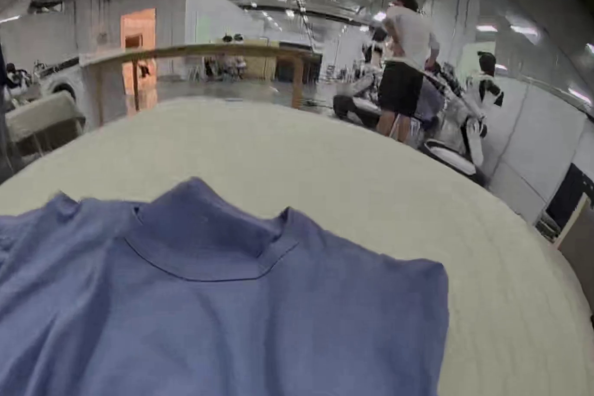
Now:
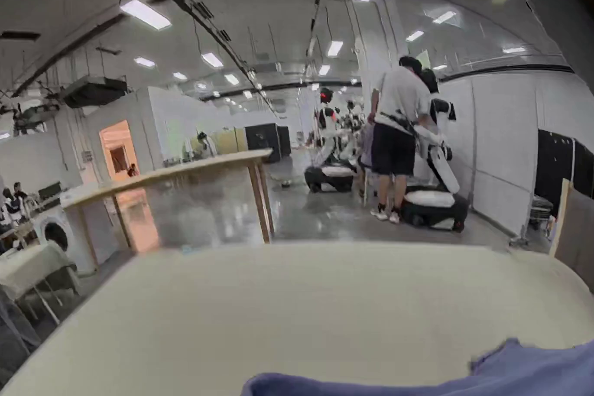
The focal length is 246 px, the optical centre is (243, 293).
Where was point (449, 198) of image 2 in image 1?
[471, 167]
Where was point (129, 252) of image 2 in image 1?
hidden
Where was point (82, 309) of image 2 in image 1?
[108, 124]
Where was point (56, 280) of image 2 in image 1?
[58, 138]
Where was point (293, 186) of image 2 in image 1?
[316, 106]
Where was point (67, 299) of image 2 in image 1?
hidden
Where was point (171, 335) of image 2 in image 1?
[234, 135]
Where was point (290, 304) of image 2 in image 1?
[356, 147]
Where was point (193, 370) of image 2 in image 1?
[270, 155]
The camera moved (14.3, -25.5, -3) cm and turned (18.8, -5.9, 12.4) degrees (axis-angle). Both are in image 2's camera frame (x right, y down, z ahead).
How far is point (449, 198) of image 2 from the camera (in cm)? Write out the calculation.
Match in image 1: (471, 167)
Lens distortion: too large to triangulate
Estimated depth: about 159.9 cm
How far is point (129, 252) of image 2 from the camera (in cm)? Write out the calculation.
Match in image 1: hidden, so can't triangulate
Estimated depth: about 243.5 cm
